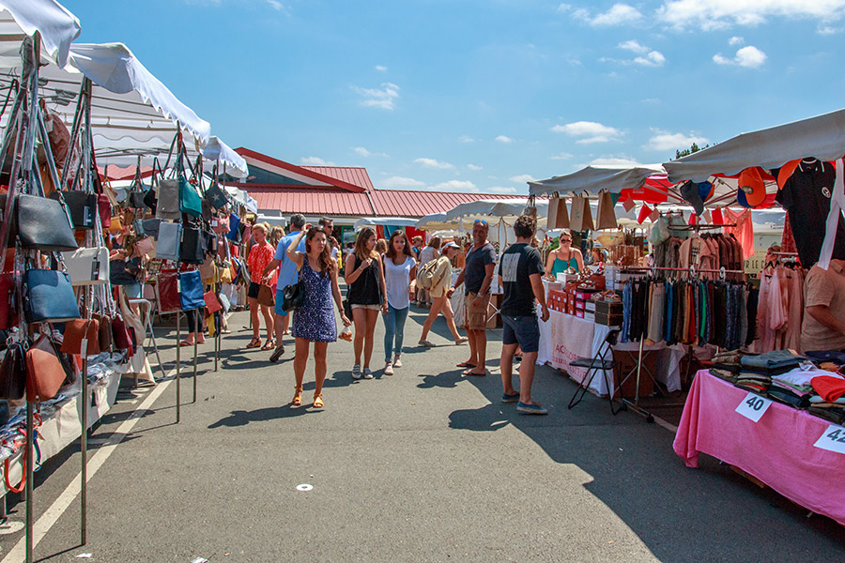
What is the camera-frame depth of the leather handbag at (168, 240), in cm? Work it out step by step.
Edge pixels: (171, 222), (167, 259)
Real size across the view ≈ 33.9 cm
Size in the image = √((171 - 167)² + (259 - 222)²) = 37 px
Focal length ≈ 560 px
Distance = focal length × real size / size in the image = 560 × 33.9 / 37 = 513.1 cm
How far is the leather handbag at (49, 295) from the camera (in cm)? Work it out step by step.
Edge pixels: (26, 309), (79, 309)
Real size across the view ≈ 25.7 cm
Size in the image = 79 - 26 = 53 px
Distance = focal length × real size / size in the image = 560 × 25.7 / 53 = 271.5 cm
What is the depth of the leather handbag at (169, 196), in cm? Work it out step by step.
Edge pixels: (168, 179), (168, 219)
Real size across the view ≈ 36.4 cm
Size in the image = 219 - 179 = 40 px
Distance = focal length × real size / size in the image = 560 × 36.4 / 40 = 509.6 cm
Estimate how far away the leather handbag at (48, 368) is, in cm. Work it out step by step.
Edge pixels: (43, 334), (43, 401)
Real size across the view ≈ 33.7 cm
Size in the image = 401 - 334 = 67 px
Distance = focal length × real size / size in the image = 560 × 33.7 / 67 = 281.7 cm
